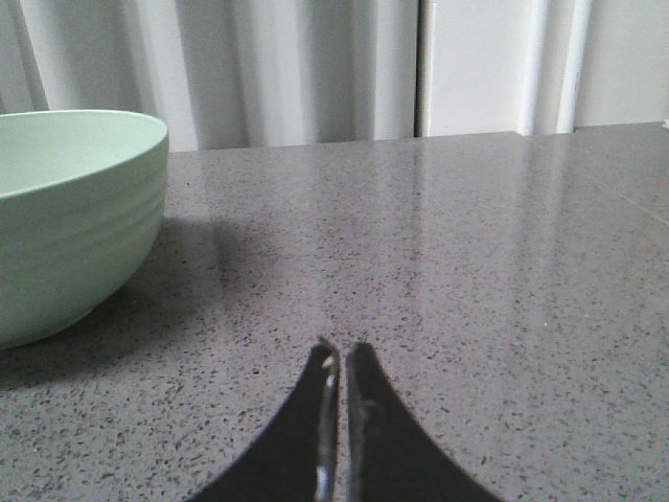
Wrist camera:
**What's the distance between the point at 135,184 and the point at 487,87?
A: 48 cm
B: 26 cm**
A

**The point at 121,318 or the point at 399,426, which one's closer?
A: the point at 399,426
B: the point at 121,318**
A

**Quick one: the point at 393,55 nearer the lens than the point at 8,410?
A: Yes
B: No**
B

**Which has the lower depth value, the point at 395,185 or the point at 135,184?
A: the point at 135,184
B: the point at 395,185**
A

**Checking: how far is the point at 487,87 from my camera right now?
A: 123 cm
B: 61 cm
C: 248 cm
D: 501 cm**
B

